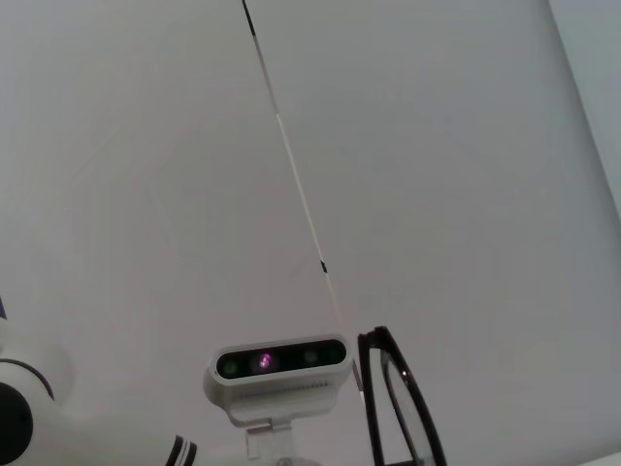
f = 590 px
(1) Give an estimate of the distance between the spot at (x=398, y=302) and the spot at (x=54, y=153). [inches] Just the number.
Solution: 18.4
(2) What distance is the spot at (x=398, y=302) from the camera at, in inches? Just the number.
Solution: 30.2
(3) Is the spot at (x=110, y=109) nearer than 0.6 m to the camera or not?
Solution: no
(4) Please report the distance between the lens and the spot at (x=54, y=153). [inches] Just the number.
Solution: 28.5
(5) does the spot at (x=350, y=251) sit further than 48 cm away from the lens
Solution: yes
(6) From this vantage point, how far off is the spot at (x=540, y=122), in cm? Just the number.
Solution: 79.1
